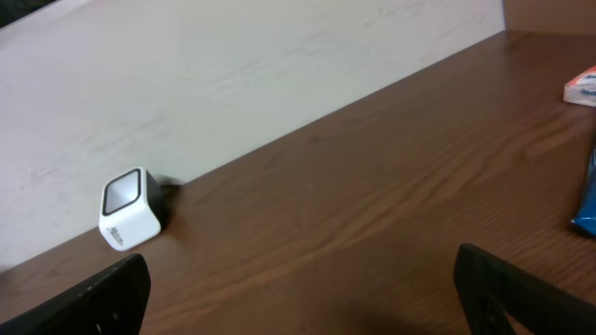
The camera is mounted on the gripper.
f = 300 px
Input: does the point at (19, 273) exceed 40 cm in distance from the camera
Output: yes
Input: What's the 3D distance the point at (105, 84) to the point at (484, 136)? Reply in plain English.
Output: It comes to 59.7 cm.
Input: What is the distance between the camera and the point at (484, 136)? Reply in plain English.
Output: Estimated at 37.5 cm.
